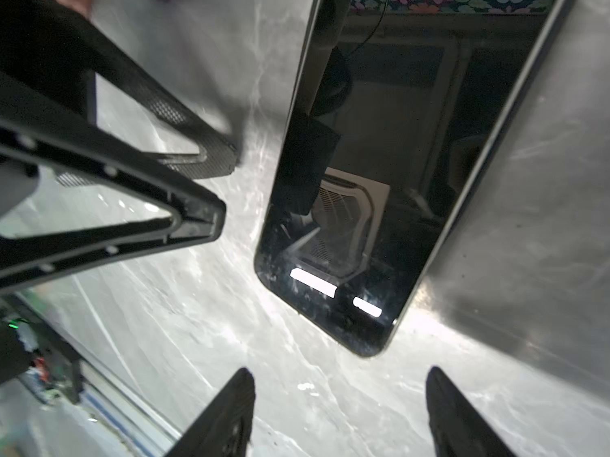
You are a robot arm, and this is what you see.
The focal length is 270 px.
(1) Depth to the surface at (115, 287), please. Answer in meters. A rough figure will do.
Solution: Around 0.26 meters
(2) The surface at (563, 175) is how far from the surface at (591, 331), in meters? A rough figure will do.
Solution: Around 0.05 meters
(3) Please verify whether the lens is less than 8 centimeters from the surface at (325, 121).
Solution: Nope
